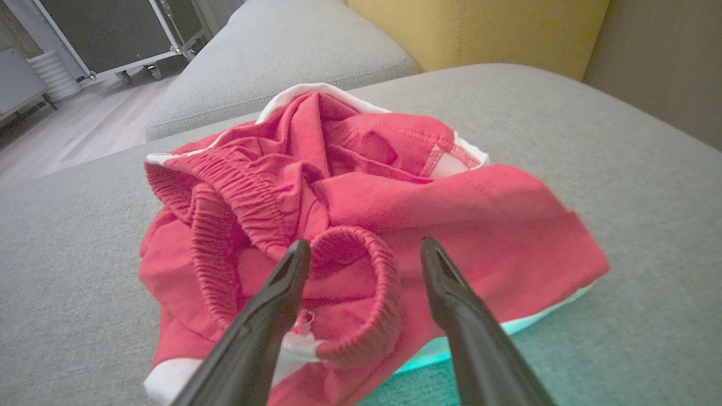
the depth at the garment near (394,186), in centimetres? Number only.
12.2
the depth at pixel (176,350), in centimetres? Number only.
11.5
the depth at pixel (343,389), in centimetres? Number only.
10.3
